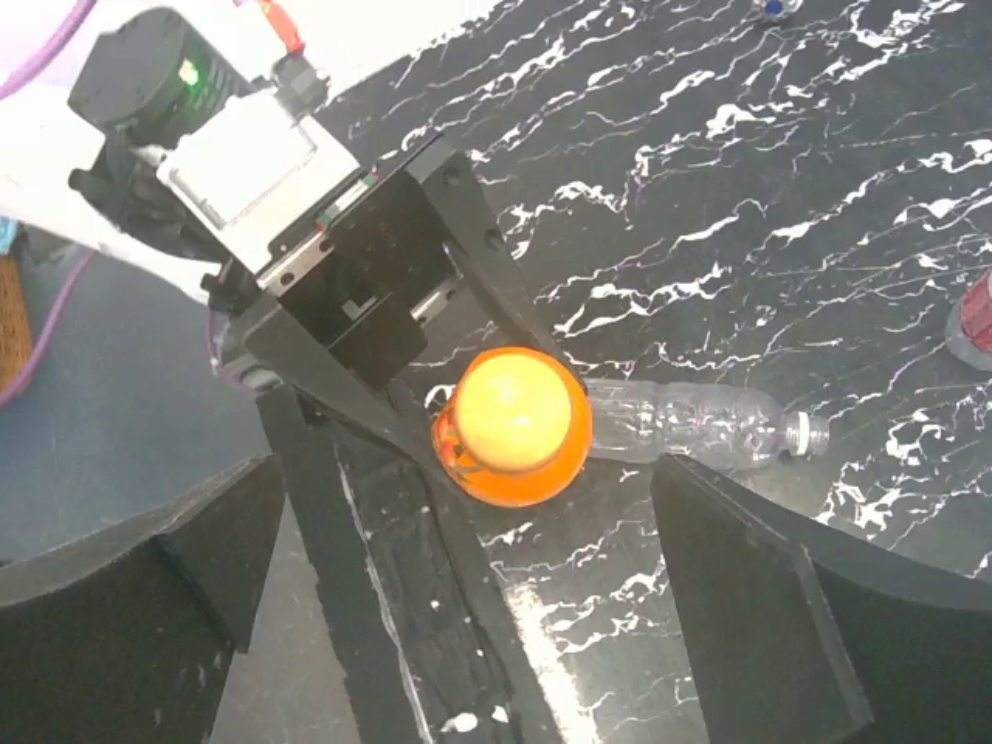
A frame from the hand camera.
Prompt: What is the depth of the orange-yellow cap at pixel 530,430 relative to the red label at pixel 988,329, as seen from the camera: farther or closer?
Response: closer

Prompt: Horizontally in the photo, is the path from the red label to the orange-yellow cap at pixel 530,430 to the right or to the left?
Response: left

